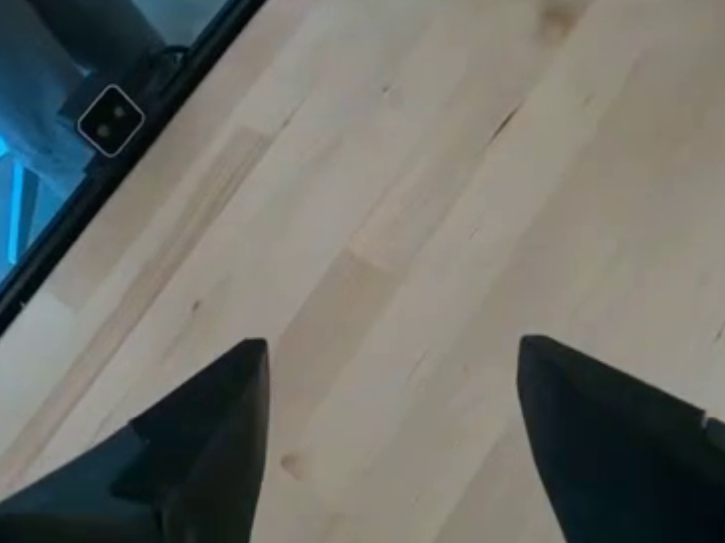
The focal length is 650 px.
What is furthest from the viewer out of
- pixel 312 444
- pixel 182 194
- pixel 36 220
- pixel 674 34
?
pixel 36 220

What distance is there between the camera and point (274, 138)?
0.47m

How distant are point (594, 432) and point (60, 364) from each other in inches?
16.94

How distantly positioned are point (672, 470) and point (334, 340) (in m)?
0.33

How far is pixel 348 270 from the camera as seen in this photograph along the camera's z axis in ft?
1.35

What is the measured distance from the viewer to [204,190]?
1.519 feet

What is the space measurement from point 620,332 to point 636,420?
0.987 ft

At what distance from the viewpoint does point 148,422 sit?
0.07 m

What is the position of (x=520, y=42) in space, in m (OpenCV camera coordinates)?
(0.106, -0.155, 0.442)

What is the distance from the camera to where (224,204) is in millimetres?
454

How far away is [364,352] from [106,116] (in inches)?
10.06

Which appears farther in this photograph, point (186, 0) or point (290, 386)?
point (186, 0)

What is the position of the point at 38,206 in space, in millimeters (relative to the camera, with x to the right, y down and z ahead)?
(-784, -157, 1535)

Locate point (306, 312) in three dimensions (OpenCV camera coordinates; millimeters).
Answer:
(-36, 25, 407)

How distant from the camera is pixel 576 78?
0.42 m

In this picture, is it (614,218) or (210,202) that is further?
(210,202)

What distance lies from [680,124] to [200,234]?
314 mm

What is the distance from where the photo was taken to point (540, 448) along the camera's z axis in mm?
99

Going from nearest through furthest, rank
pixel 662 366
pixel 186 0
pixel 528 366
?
pixel 528 366 < pixel 662 366 < pixel 186 0

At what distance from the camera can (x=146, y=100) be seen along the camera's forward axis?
1.600 feet

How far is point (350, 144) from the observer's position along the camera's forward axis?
0.45m

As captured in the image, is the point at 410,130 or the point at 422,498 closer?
the point at 422,498

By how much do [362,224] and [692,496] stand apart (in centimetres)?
36.0
